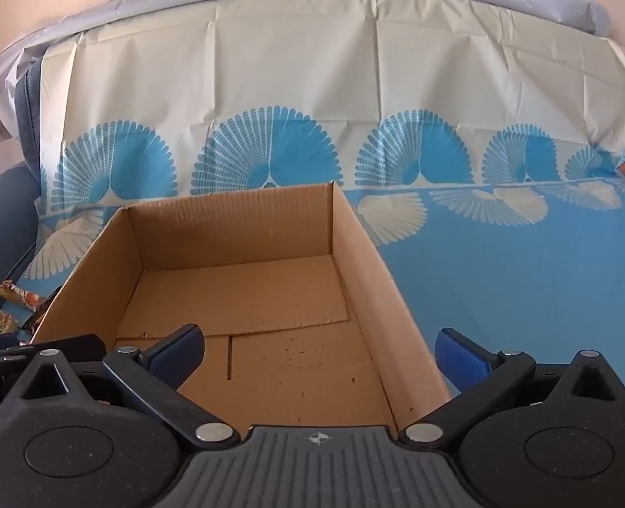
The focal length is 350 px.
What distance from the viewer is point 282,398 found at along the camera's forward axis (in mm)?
291

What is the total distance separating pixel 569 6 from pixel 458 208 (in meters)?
0.75

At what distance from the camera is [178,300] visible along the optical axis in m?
0.41

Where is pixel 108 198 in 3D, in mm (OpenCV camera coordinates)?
(-368, -97, 561)

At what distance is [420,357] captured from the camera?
0.20 meters

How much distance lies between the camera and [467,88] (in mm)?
659

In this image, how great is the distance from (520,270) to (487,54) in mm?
510

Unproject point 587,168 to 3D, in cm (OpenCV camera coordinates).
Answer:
(75.2, -23.0, 74.0)

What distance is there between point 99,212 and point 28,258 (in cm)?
18.2

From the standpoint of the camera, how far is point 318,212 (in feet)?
1.45

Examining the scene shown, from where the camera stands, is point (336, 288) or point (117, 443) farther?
point (336, 288)

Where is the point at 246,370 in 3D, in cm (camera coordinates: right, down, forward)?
(-6.3, 11.0, 32.3)

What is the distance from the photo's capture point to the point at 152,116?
58.1 cm

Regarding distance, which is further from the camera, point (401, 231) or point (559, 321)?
point (401, 231)

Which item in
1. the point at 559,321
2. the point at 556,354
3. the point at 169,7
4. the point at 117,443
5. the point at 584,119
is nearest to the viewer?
the point at 117,443

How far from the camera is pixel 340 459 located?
52 mm

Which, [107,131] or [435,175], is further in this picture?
[435,175]

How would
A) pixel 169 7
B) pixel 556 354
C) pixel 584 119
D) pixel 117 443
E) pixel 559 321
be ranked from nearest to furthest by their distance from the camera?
1. pixel 117 443
2. pixel 556 354
3. pixel 559 321
4. pixel 169 7
5. pixel 584 119

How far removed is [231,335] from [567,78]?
0.98 metres

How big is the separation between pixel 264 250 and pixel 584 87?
94.7 cm

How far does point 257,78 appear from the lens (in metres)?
0.59

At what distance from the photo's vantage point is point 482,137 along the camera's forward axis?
695mm

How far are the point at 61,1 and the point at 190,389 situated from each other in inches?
38.16
